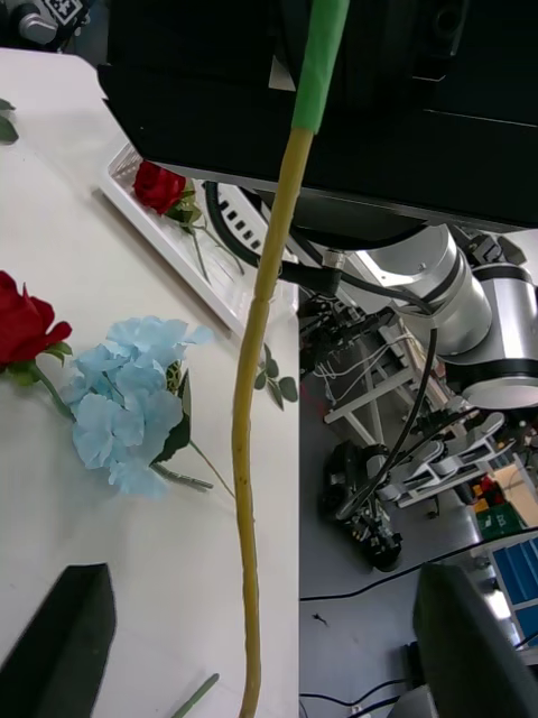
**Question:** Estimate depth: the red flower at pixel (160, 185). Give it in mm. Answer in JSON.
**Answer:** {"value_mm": 664}

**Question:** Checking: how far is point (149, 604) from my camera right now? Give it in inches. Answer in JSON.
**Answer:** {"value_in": 14.1}

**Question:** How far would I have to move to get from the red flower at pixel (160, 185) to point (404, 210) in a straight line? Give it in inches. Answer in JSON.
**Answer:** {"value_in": 25.1}

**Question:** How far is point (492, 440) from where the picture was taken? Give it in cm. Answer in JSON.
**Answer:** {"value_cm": 222.2}

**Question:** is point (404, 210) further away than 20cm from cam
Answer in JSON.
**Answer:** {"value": false}

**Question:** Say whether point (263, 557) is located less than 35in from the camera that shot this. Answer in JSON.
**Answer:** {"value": true}

